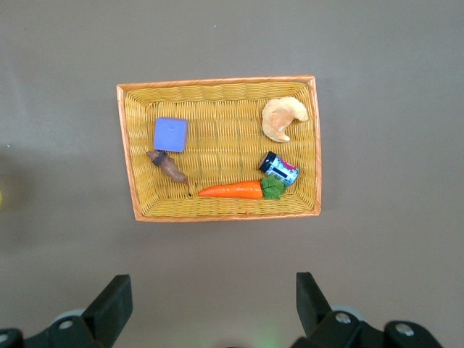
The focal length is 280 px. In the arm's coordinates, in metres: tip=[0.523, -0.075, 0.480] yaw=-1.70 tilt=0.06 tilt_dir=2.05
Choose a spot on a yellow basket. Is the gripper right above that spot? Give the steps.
Yellow basket: at (219, 148)
Where the gripper would land: (235, 173)
Gap right in the image ≈ -0.034 m
Gap up in the image ≈ 0.052 m
Image right, in the arm's axes = (cos(yaw), sin(yaw)) = (cos(-1.70), sin(-1.70)) = (-0.129, -0.992)
Image up, in the arm's axes = (-sin(yaw), cos(yaw)) = (0.992, -0.129)
Move = gap right * image right + gap up * image up = -0.034 * (-0.129, -0.992) + 0.052 * (0.992, -0.129) = (0.056, 0.027) m
Target = tip + move = (0.523, -0.075) + (0.056, 0.027) = (0.579, -0.048) m
Distance to move = sqrt(0.056^2 + 0.027^2) = 0.062 m
Lined up (within 0.02 m)? 0.062 >= 0.02, so no
